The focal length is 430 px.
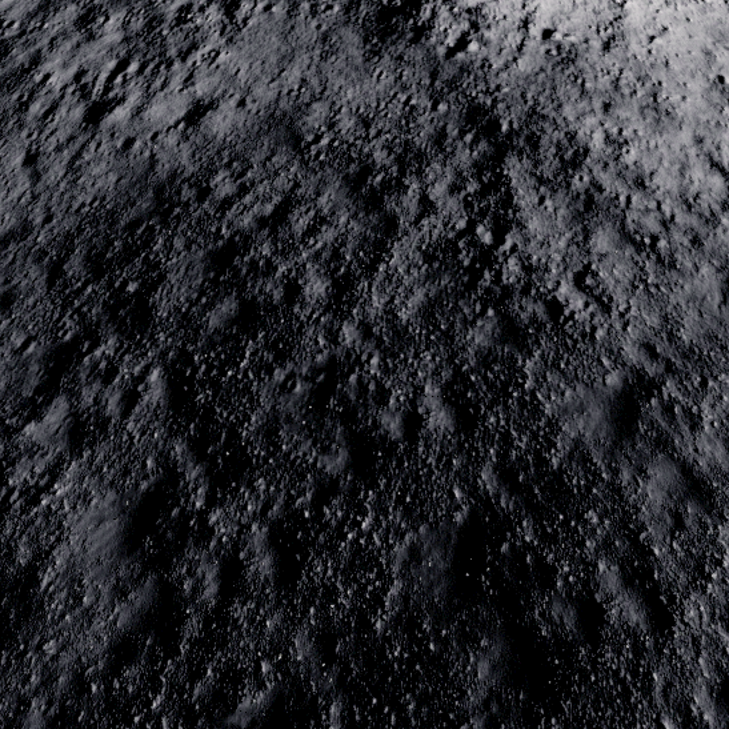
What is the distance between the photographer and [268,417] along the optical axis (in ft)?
27.9

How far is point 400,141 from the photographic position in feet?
39.4

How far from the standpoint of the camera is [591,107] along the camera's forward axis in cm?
1297

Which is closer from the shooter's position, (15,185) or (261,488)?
(261,488)

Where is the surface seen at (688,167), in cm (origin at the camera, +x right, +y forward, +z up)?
(873, 1173, 533)

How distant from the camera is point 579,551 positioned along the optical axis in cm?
720

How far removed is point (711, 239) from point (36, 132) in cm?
1834

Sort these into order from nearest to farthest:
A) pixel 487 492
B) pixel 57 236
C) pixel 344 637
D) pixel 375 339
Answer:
pixel 344 637
pixel 487 492
pixel 375 339
pixel 57 236

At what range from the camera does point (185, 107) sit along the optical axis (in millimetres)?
12645

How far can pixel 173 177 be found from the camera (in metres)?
11.4

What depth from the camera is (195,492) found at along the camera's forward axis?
793 centimetres

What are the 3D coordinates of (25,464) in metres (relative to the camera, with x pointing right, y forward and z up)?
(-6.71, 8.28, -1.98)

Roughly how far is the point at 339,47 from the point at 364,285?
387 inches

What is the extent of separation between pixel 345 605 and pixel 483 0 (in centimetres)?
2043

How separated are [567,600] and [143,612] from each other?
6962 millimetres

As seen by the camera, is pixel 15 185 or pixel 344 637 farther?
pixel 15 185

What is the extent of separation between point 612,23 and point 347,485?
63.8ft

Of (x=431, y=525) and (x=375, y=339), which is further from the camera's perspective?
(x=375, y=339)

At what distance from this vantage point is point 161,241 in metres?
10.5

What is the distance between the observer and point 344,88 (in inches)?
516

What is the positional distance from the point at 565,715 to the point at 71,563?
8.36 metres

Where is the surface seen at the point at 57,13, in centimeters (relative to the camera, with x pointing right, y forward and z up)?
(-1070, 1454, 1221)

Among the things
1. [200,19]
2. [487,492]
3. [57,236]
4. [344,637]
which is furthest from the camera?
[200,19]
